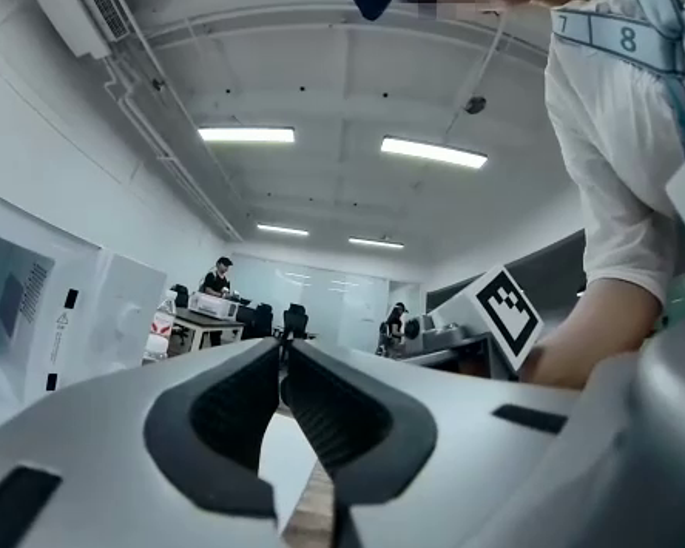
<question>From this vantage point, how far off is point (367, 294)?
[A] 3.07 m
[B] 1.51 m
[C] 6.22 m
[D] 12.62 m</question>
<answer>[C]</answer>
<question>depth from camera for point (101, 90)
[A] 0.74 m
[B] 1.22 m</question>
<answer>[B]</answer>
<question>Measure point (483, 118) to point (101, 90), straight line.
[A] 4.95 m
[B] 19.10 m
[C] 9.72 m
[D] 37.53 m</question>
<answer>[A]</answer>
